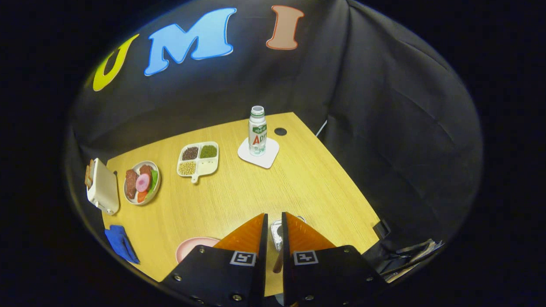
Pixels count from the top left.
Input: does point (164, 155) sit closer to the lens than point (271, 98) does
Answer yes or no.
Output: yes
Input: What depth does the camera see point (337, 191) at? Round it. Write numbers in words.
Output: eighteen inches
Input: How far is point (271, 98) located from point (313, 111)? Round it. Write numbers in words.
Output: twelve inches
Input: Is it point (313, 111) or point (262, 131) that's closer to the camera?
Output: point (262, 131)
Input: How far from the camera would you say point (244, 250) is? Round it. Write numbers in words.
Output: three inches
